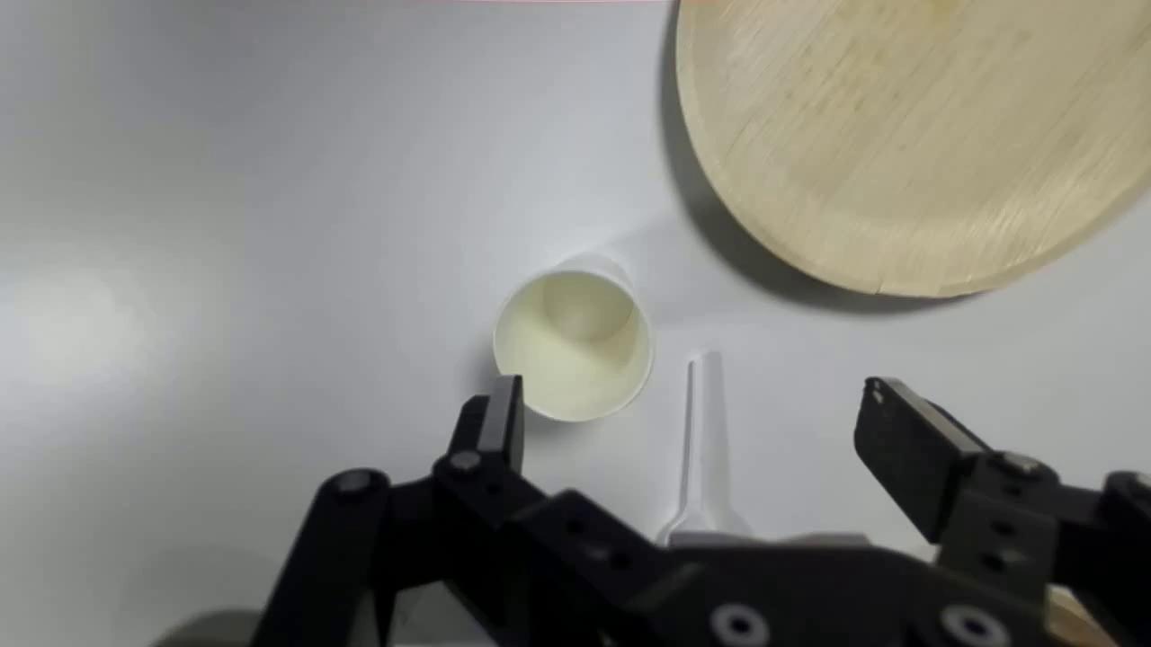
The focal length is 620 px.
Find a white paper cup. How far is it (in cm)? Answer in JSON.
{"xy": [575, 350], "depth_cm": 37.2}
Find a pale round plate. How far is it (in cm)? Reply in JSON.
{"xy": [900, 135], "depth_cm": 32.5}
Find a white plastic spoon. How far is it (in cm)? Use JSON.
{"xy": [707, 441], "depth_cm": 39.8}
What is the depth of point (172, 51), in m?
0.357
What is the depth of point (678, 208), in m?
0.352
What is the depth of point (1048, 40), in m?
0.304
